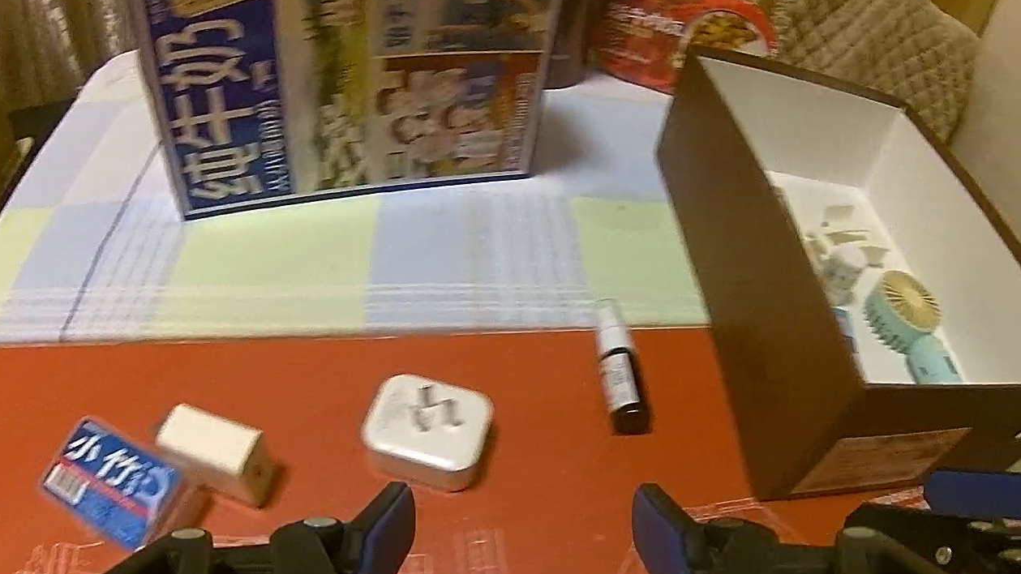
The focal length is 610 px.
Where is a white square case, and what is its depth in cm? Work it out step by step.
Pixel: (426, 433)
Edge pixels: (366, 415), (485, 448)
Size in the image = √((485 − 366)² + (448 − 415)²) = 123 px
Actual size ≈ 6.3 cm
Depth = focal length × actual size ÷ size in the image = 610 × 6.3 ÷ 123 = 31.2 cm
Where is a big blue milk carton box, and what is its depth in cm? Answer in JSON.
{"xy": [353, 51], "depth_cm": 34.3}
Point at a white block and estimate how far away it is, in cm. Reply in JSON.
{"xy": [213, 453], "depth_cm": 25.8}
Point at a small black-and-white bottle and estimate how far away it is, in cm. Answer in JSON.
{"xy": [619, 367], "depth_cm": 34.8}
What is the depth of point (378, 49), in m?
0.347
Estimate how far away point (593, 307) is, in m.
0.396
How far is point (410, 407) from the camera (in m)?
0.306
